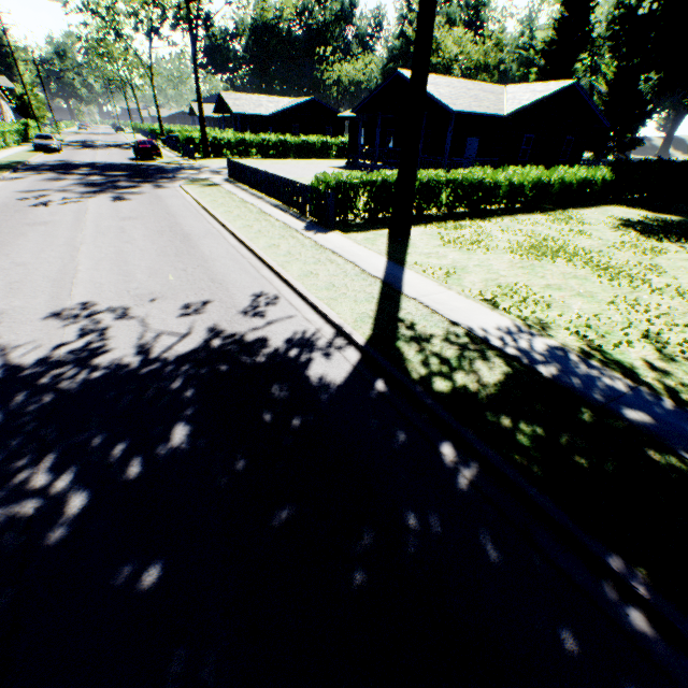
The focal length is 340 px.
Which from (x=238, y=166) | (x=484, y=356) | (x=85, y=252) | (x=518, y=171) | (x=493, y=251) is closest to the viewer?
(x=484, y=356)

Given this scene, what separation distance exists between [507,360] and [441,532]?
338cm

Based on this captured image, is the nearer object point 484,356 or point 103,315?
point 484,356

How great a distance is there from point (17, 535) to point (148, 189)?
67.0 ft

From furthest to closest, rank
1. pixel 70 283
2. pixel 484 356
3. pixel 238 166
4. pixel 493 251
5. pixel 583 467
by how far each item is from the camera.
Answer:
1. pixel 238 166
2. pixel 493 251
3. pixel 70 283
4. pixel 484 356
5. pixel 583 467

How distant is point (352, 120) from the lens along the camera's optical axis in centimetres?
3662

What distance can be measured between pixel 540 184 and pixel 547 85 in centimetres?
1096

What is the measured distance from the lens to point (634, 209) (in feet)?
67.4

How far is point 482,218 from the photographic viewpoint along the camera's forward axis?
52.9 ft

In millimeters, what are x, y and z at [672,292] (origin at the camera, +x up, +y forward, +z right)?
(1337, 9008, 8600)

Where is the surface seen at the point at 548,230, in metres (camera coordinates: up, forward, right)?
(4.82, 14.62, 8.71)

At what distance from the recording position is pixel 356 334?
6.23 metres

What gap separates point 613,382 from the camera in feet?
17.6

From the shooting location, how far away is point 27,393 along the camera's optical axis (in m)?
4.69

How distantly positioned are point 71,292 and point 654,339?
39.6ft

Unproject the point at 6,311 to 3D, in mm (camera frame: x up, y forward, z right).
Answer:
(630, 6613, -6479)

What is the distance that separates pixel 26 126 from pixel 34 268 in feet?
188

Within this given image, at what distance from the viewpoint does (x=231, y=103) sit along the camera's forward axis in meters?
42.8

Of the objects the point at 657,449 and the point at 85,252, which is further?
the point at 85,252

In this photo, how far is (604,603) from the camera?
2.87 metres

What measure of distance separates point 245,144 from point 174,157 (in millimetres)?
8062

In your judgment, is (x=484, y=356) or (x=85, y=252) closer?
(x=484, y=356)

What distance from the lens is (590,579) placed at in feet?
9.91
